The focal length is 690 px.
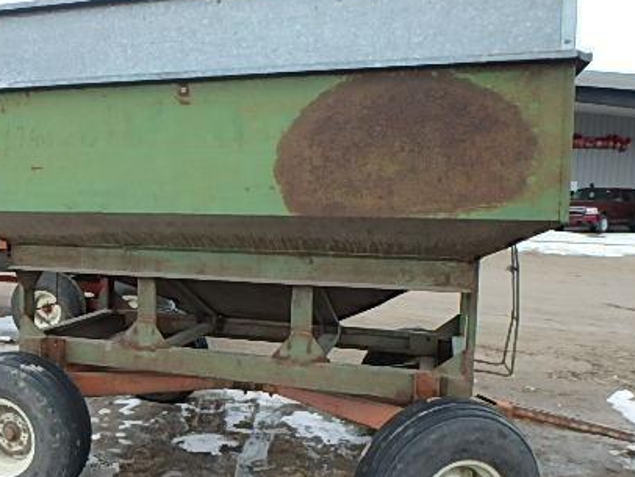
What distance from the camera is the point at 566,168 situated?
255 centimetres

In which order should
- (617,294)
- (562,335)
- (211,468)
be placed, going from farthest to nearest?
(617,294)
(562,335)
(211,468)

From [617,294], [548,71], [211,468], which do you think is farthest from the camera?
[617,294]

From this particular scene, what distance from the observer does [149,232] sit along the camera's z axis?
3.09 metres

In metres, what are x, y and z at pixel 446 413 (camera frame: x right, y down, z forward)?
(0.51, 0.69, 2.74)

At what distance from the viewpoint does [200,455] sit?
3.99m

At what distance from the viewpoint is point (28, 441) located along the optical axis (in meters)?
3.23

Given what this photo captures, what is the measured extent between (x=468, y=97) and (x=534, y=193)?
42 cm

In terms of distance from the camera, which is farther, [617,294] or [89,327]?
[617,294]

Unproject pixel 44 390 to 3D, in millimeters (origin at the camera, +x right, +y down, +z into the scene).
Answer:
(-1284, 713, 3120)

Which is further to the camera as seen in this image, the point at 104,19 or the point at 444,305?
the point at 444,305

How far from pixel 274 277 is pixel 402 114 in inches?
36.1

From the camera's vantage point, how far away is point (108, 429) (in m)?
4.36

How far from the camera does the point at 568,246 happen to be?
19208mm

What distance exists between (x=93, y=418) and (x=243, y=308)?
4.67 ft

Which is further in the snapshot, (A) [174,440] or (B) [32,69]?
(A) [174,440]

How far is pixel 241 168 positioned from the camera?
2817 millimetres

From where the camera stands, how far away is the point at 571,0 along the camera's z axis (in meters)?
2.51

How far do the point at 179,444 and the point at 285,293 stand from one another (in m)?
1.23

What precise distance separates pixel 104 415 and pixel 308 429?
4.68 feet

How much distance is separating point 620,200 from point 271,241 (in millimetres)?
24464

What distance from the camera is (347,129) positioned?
2704mm

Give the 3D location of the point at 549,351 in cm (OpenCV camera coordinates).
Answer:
(238, 117, 729)
